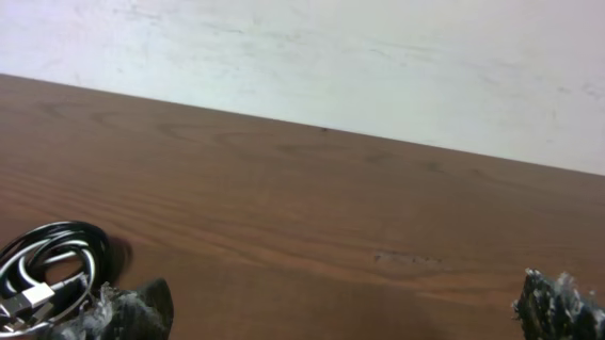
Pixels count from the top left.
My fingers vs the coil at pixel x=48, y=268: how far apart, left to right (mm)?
Left 242 mm.
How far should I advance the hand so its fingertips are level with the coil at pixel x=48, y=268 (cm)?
15.8 cm.
